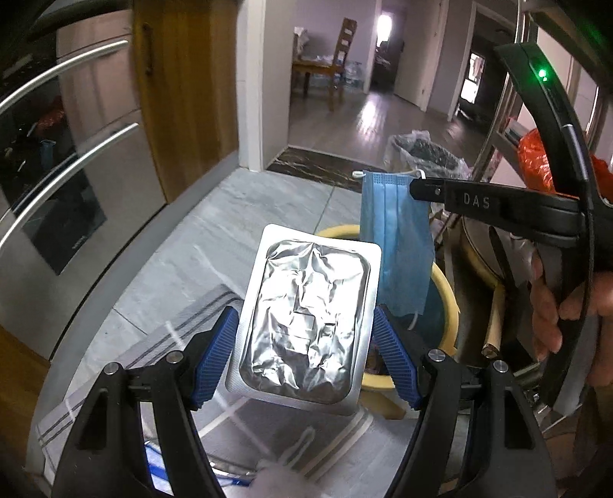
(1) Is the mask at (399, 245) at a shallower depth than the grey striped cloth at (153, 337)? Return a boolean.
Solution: true
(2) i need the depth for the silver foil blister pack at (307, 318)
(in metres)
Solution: 0.112
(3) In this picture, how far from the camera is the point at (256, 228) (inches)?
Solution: 28.8
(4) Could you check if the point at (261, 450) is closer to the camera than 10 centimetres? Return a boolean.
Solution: false
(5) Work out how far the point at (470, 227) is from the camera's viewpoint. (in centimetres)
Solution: 48.5
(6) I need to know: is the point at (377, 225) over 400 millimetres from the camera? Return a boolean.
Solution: false
